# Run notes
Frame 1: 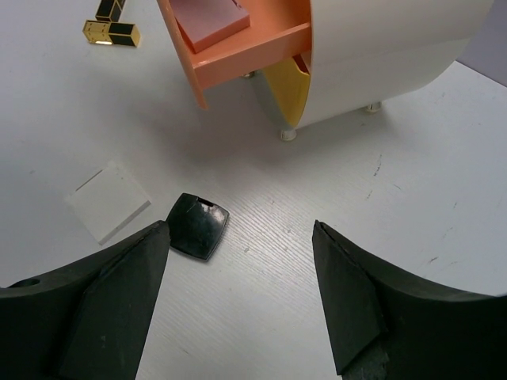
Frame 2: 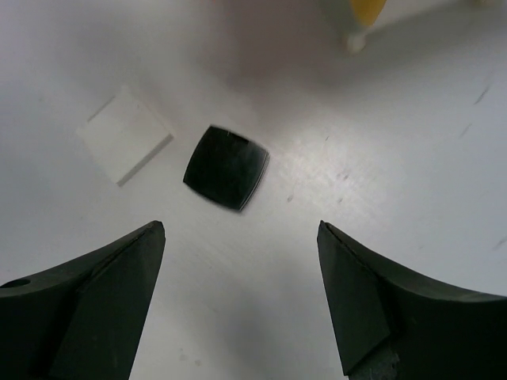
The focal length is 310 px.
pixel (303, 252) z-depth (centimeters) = 29
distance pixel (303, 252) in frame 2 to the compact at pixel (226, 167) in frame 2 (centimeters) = 11
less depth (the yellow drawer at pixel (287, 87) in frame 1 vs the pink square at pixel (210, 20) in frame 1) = pink square
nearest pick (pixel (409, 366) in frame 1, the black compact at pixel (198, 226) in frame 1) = pixel (409, 366) in frame 1
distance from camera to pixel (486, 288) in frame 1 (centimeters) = 36
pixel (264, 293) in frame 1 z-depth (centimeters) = 36
